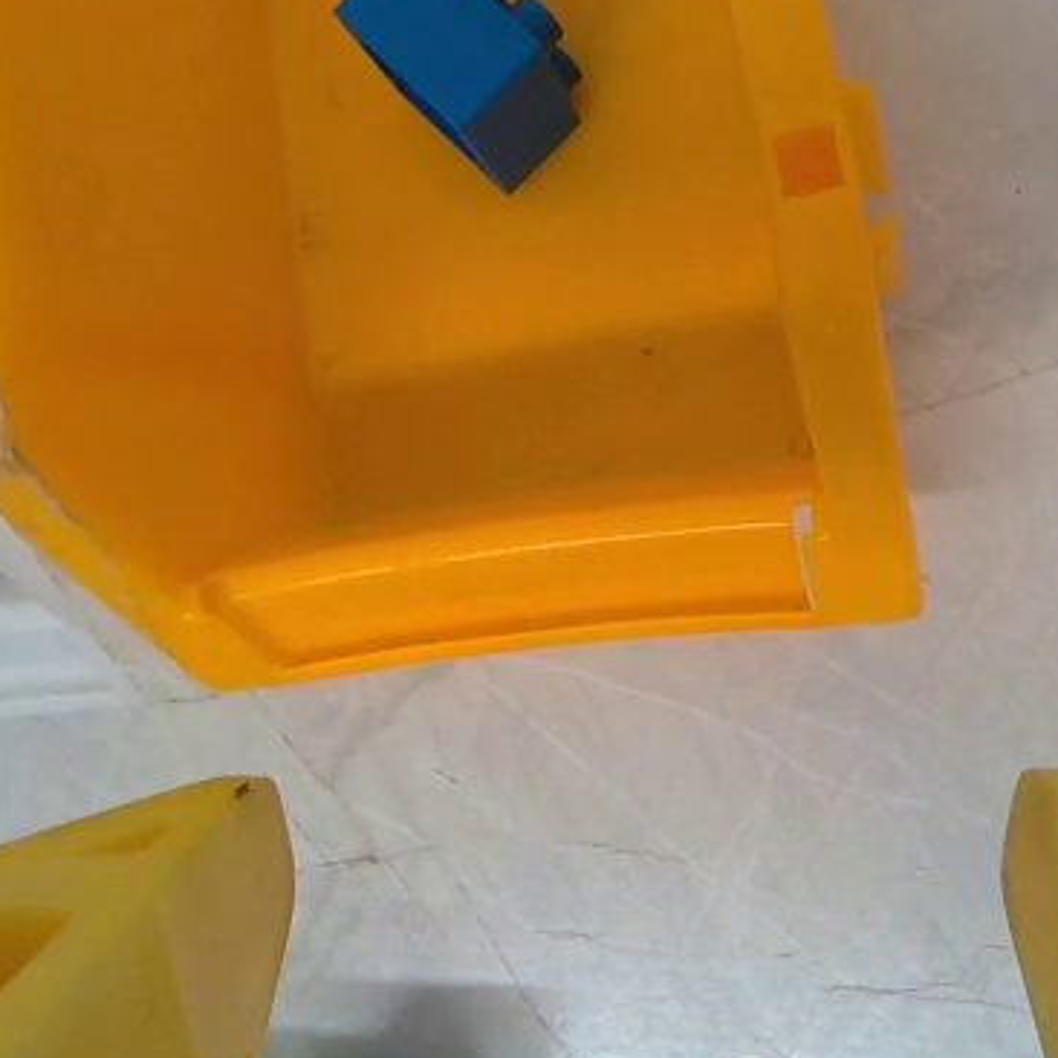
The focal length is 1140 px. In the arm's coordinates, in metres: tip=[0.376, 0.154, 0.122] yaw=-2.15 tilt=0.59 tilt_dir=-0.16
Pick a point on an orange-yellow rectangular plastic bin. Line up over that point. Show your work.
Orange-yellow rectangular plastic bin: pixel (88, 232)
Spot straight below the gripper: (802, 650)
Error right in the picture ≈ -0.093 m
Error up in the picture ≈ 0.066 m
Picture right, in the arm's axes = (cos(yaw), sin(yaw)) = (cos(-2.15), sin(-2.15)) = (-0.547, -0.837)
Picture up, in the arm's axes = (-sin(yaw), cos(yaw)) = (0.837, -0.547)
Move = error right × picture right + error up × picture up = -0.093 × (-0.547, -0.837) + 0.066 × (0.837, -0.547) = (0.106, 0.042) m
New position = tip + move = (0.376, 0.154) + (0.106, 0.042) = (0.482, 0.196) m
Length of the move = √(0.106² + 0.042²) = 0.114 m
Lined up already (within 0.02 m)? 0.114 ≥ 0.02, so no
